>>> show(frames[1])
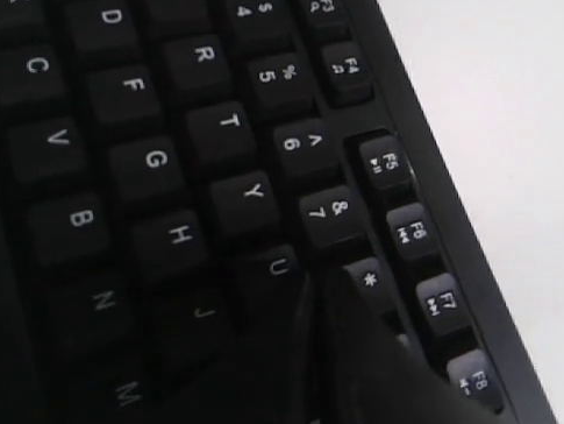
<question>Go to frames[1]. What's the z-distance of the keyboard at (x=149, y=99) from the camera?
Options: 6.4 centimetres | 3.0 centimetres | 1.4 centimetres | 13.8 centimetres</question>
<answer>13.8 centimetres</answer>
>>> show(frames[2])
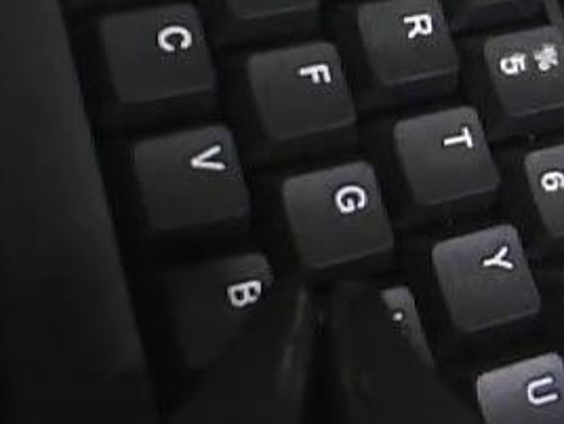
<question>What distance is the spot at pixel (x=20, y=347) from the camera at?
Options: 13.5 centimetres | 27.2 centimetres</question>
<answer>13.5 centimetres</answer>
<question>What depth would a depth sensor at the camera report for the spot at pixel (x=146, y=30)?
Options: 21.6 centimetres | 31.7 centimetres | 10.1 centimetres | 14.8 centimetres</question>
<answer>14.8 centimetres</answer>
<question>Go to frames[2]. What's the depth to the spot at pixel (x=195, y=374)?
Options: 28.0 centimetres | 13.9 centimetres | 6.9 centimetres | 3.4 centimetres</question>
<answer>13.9 centimetres</answer>
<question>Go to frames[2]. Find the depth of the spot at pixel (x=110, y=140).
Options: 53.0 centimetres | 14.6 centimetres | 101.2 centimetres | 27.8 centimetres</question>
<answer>14.6 centimetres</answer>
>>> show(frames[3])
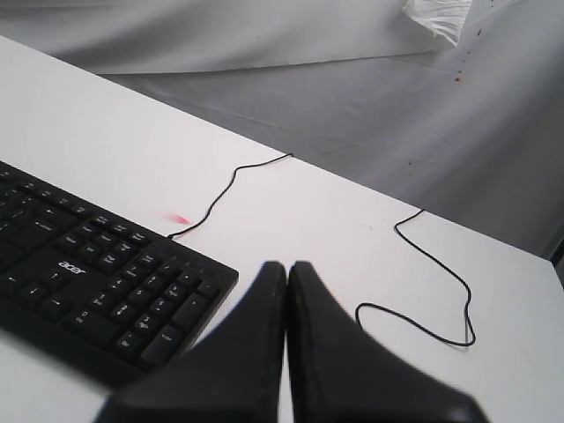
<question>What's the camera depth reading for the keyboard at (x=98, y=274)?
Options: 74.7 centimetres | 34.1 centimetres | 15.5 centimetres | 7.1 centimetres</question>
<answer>34.1 centimetres</answer>
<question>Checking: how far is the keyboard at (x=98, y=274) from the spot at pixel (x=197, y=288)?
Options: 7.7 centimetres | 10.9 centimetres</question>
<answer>7.7 centimetres</answer>
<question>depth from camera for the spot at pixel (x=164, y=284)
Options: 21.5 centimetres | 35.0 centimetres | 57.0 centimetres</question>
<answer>35.0 centimetres</answer>
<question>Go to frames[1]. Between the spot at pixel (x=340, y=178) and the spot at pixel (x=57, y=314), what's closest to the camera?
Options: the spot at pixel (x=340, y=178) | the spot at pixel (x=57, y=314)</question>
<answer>the spot at pixel (x=57, y=314)</answer>
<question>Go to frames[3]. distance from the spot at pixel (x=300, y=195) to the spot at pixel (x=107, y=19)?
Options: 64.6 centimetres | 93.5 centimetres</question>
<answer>93.5 centimetres</answer>
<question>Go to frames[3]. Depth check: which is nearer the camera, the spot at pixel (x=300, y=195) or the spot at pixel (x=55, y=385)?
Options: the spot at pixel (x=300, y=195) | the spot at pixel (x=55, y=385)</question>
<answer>the spot at pixel (x=55, y=385)</answer>
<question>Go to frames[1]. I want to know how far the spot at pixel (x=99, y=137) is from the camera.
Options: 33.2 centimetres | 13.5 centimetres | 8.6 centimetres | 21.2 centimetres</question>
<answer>13.5 centimetres</answer>
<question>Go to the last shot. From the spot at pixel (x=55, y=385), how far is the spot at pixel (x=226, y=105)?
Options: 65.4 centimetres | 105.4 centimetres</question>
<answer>105.4 centimetres</answer>
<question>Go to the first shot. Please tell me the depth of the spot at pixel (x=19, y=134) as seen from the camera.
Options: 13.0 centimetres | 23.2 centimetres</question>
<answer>13.0 centimetres</answer>
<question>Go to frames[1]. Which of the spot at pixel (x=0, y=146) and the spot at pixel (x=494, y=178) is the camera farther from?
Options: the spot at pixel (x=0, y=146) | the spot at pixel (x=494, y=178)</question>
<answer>the spot at pixel (x=494, y=178)</answer>
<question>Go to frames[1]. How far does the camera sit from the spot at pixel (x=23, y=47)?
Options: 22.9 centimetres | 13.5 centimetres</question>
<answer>13.5 centimetres</answer>
